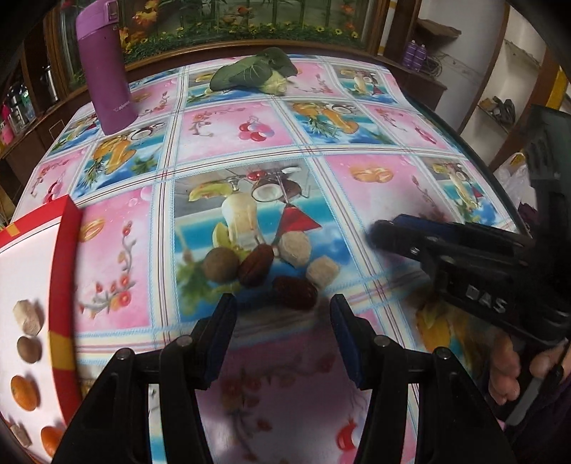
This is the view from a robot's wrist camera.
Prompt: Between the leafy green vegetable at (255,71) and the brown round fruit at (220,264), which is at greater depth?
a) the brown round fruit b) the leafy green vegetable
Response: b

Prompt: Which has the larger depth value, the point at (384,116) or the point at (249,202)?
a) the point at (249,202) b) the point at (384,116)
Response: b

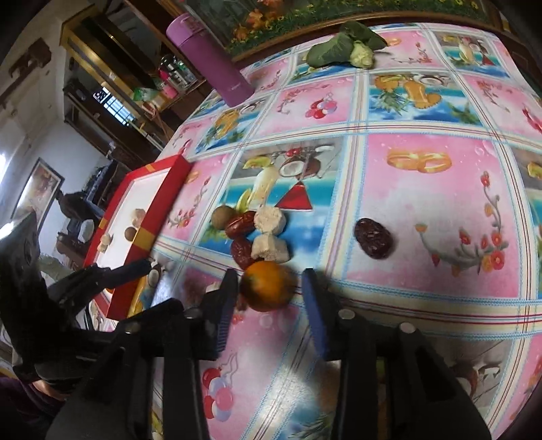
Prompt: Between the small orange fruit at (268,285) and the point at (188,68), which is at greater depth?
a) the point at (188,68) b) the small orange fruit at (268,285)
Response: a

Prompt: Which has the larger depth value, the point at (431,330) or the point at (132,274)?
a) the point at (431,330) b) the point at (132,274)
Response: b

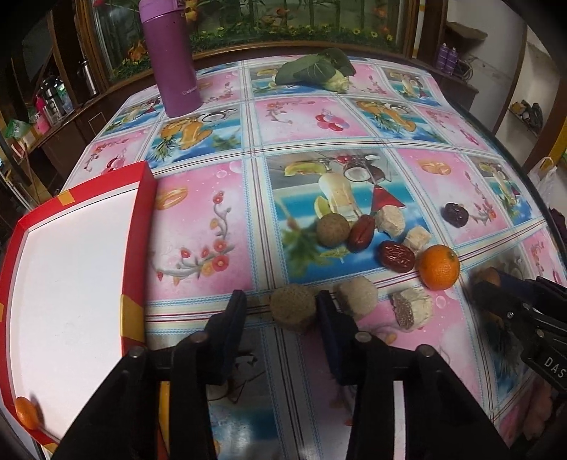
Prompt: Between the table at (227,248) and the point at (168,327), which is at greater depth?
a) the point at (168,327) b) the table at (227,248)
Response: b

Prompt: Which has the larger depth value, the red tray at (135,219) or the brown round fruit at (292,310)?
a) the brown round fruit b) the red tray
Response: b

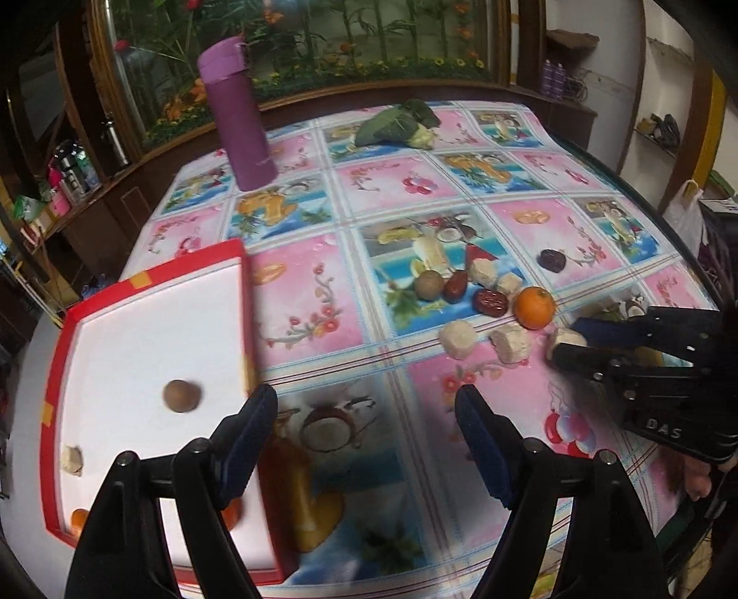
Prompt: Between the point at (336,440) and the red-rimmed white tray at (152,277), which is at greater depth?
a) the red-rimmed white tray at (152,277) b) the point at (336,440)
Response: a

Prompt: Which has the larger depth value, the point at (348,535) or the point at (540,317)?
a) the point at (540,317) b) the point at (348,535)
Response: a

